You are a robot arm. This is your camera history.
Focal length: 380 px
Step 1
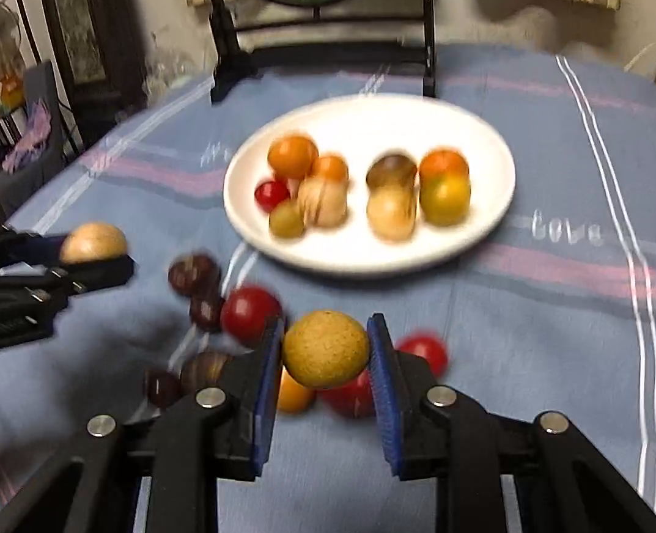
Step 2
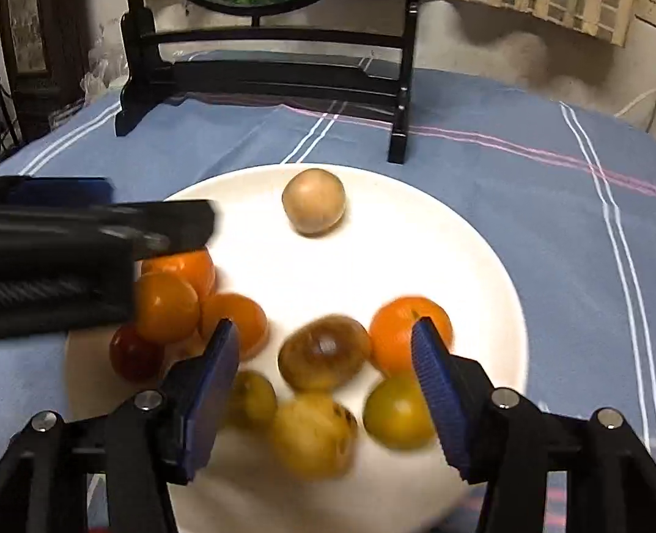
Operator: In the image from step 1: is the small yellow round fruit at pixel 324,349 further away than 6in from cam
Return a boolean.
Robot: False
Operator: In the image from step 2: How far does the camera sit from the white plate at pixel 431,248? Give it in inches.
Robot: Roughly 9.4in.
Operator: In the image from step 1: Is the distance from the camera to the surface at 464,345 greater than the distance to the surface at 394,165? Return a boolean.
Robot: False
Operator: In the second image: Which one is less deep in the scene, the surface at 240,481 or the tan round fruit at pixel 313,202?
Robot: The surface at 240,481 is in front.
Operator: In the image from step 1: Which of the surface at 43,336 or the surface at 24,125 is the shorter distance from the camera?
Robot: It's the surface at 43,336.
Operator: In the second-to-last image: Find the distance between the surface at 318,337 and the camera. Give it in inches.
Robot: Roughly 4.2in.
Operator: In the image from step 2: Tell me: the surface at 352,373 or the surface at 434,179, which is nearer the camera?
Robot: The closer one is the surface at 352,373.
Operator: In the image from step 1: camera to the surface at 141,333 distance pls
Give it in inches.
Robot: The surface at 141,333 sits about 10.2in away.
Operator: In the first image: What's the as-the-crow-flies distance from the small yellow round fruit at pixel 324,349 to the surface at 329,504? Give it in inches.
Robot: Roughly 4.6in in a straight line.
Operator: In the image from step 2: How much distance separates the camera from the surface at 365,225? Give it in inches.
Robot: 10.2in, roughly.
